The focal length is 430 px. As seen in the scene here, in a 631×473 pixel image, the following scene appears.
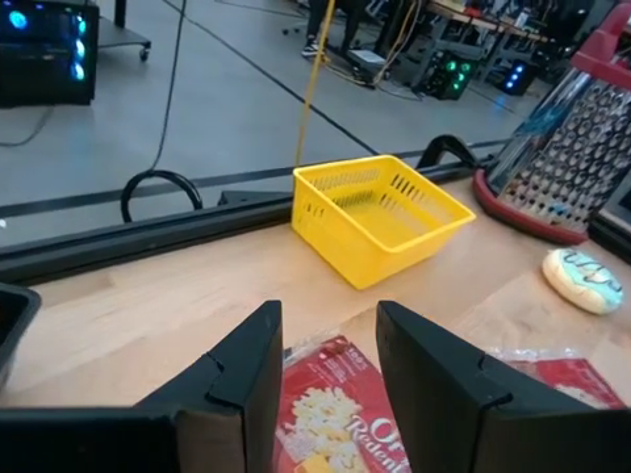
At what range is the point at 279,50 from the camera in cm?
397.1

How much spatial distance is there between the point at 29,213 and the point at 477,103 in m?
4.699

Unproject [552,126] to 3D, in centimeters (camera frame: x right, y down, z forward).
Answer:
(27.2, -12.6, 50.6)

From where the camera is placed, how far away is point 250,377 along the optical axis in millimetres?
66

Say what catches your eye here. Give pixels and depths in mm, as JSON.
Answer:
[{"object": "yellow basket", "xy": [381, 214], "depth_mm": 458}]

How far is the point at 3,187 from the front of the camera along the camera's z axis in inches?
57.16

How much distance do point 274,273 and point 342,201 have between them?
0.130m

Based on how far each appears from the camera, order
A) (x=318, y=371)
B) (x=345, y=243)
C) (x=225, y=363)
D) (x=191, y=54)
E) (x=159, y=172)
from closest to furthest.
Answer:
1. (x=225, y=363)
2. (x=318, y=371)
3. (x=345, y=243)
4. (x=159, y=172)
5. (x=191, y=54)

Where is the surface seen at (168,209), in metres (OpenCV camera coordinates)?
(-0.579, -0.106, 1.649)

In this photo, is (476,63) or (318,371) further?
(476,63)

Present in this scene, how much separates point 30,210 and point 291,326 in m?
1.484

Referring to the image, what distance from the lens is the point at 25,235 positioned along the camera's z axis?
1.320 metres

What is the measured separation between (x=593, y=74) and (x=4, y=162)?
1.843m

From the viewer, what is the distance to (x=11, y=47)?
1.762 metres

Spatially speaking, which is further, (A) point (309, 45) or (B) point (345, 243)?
(A) point (309, 45)

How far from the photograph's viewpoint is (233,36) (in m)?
3.883

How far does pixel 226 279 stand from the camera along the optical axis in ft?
1.008

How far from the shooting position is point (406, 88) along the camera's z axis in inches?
171.43
